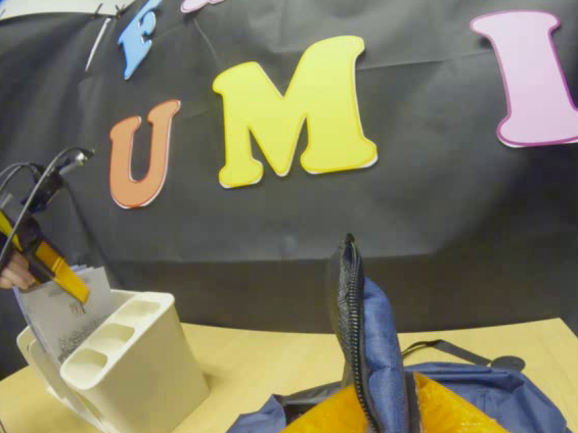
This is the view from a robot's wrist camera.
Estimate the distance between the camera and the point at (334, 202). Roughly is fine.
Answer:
It's roughly 0.60m from the lens.
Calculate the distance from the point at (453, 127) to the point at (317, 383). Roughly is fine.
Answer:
About 0.52m apart.
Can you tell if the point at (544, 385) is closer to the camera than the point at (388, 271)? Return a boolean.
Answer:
True
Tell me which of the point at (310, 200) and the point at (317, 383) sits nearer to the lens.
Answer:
The point at (317, 383) is the nearer one.
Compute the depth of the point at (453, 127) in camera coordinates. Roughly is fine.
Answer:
Its depth is about 0.48m.
